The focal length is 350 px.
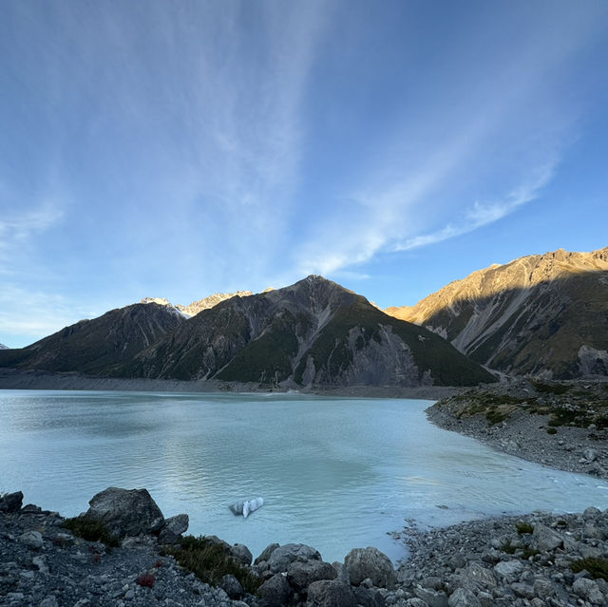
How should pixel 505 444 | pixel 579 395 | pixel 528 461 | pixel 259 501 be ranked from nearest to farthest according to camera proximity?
pixel 259 501 → pixel 528 461 → pixel 505 444 → pixel 579 395

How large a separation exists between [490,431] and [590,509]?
40723mm

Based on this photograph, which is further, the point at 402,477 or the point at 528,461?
the point at 528,461

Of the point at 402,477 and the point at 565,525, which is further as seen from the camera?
the point at 402,477

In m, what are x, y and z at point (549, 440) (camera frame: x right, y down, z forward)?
(31.76, 17.69, 45.84)

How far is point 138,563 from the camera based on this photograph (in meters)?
12.3

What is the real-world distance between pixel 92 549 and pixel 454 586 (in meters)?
13.2

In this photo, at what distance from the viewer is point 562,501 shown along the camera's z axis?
26.4 meters

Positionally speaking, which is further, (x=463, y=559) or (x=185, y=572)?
(x=463, y=559)

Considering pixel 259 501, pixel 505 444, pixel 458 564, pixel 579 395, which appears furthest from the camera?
pixel 579 395

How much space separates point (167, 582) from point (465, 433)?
62.7 m

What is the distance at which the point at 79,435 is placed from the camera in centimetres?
5697

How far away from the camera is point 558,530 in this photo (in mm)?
18172

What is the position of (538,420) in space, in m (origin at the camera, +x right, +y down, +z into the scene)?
(35.84, 17.89, 54.25)

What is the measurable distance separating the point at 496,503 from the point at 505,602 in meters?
16.9

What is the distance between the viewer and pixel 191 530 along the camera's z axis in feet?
70.7

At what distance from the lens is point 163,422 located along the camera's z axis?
76062mm

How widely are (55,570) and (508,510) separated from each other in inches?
1045

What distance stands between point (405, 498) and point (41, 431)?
63.0 meters

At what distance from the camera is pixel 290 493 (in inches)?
1132

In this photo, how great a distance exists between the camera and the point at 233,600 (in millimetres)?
10844

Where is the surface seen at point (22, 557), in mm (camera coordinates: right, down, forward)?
(-8382, 7548, 10547)

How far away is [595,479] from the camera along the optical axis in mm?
32938
